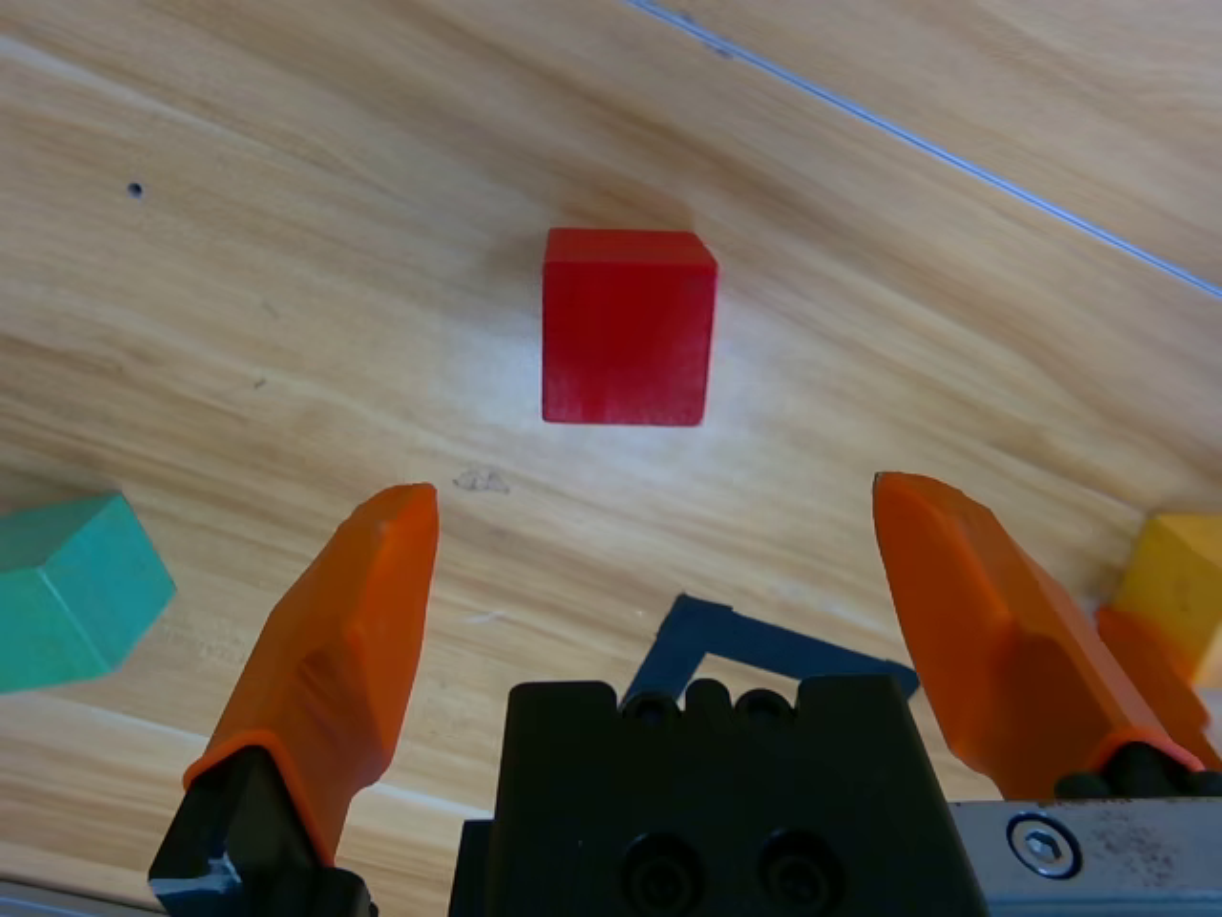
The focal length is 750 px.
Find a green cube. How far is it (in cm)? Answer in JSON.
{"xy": [69, 583], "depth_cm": 20.9}
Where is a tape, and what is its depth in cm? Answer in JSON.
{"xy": [699, 640], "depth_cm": 26.8}
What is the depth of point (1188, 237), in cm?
20.7
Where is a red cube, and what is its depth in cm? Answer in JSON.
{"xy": [629, 325], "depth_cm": 17.2}
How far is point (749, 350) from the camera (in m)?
0.22
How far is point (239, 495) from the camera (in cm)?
23.7
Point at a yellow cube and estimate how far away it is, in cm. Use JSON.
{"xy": [1180, 587], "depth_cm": 23.4}
